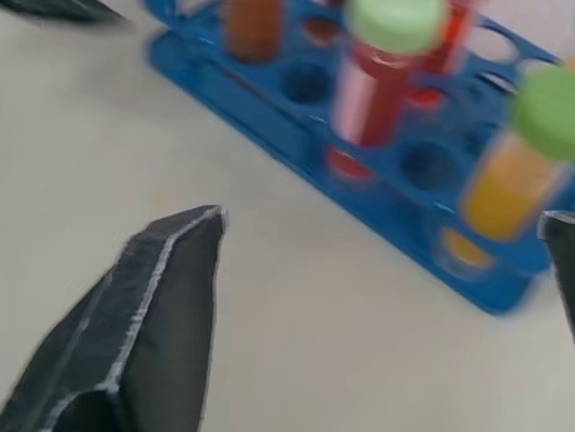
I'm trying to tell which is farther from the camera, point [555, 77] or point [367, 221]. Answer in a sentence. I think point [367, 221].
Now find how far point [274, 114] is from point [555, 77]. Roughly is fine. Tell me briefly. roughly 14 centimetres
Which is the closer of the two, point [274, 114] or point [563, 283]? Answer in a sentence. Point [563, 283] sits closer.
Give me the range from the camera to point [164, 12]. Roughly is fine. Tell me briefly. 29 centimetres from the camera.
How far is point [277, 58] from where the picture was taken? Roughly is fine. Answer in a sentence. Point [277, 58] sits about 28 centimetres away.
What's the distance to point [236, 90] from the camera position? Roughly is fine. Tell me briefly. 29 centimetres or so.
